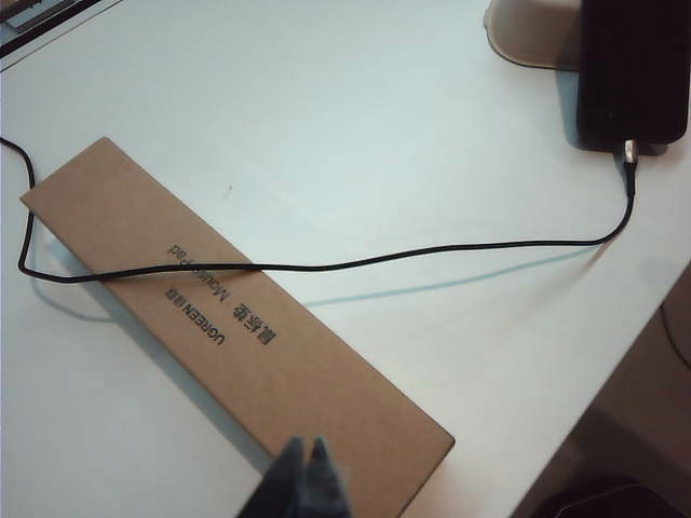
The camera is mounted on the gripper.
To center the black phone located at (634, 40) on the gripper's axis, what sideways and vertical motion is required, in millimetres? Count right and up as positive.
(+224, +44)
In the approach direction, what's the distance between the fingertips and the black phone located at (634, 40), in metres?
0.357
